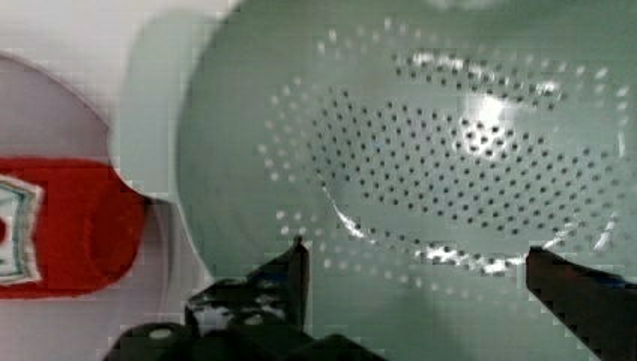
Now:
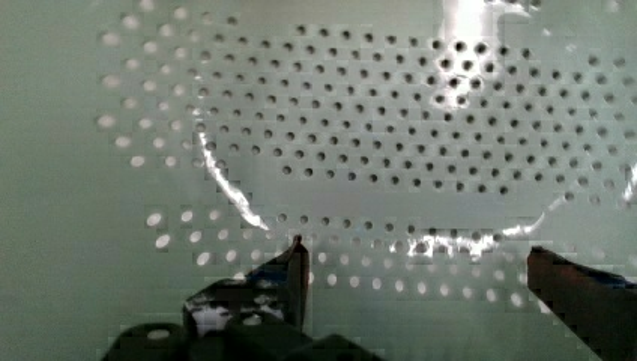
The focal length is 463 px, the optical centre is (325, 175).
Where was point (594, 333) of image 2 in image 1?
on the gripper
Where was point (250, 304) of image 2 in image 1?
on the gripper
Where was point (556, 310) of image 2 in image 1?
on the gripper
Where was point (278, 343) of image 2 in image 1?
on the gripper
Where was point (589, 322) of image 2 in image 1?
on the gripper
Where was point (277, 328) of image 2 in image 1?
on the gripper
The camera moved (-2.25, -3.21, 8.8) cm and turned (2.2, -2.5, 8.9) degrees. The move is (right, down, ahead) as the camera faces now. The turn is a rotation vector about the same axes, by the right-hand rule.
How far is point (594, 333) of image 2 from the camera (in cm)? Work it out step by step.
Match in image 1: it moves with the camera, so can't triangulate
Depth by eye ≈ 13.2 cm
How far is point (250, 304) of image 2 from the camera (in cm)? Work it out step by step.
Match in image 1: it moves with the camera, so can't triangulate
Depth by eye ≈ 11.0 cm
